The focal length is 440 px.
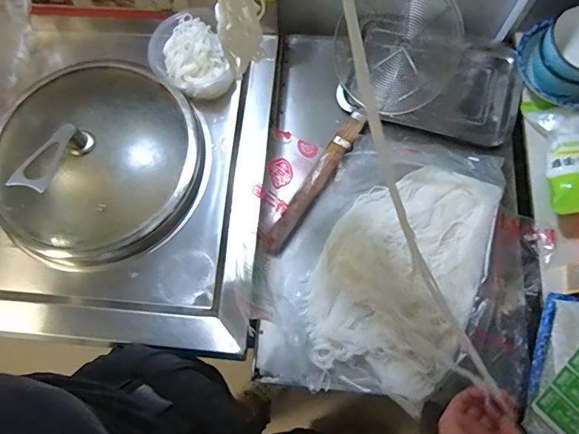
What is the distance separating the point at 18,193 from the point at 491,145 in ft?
2.437

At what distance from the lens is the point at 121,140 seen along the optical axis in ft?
2.141

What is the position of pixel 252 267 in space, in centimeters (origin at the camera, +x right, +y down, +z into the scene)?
(-5.3, 7.1, 62.3)

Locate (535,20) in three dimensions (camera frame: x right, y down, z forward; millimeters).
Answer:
(406, -325, 743)

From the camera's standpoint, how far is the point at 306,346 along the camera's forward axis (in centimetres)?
66.0

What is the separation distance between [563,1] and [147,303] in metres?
0.768

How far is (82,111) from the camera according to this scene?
2.184 feet

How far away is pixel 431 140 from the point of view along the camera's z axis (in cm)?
75.8

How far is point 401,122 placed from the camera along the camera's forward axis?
0.758m

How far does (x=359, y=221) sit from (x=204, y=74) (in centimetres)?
33.8

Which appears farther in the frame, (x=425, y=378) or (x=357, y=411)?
(x=357, y=411)

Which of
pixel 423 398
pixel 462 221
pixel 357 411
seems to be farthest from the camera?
pixel 357 411

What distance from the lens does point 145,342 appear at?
59.5cm

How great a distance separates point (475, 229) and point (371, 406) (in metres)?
0.767

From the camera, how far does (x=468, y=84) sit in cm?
79.3

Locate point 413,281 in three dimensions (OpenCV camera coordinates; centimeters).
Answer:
(18.2, 9.5, 65.4)

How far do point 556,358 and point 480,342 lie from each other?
0.101 meters

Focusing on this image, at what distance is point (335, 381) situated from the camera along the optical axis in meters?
0.646

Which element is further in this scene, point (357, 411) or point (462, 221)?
point (357, 411)

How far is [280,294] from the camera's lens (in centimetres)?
68.9

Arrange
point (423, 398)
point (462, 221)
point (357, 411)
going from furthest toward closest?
point (357, 411) → point (462, 221) → point (423, 398)

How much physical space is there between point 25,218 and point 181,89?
11.80 inches
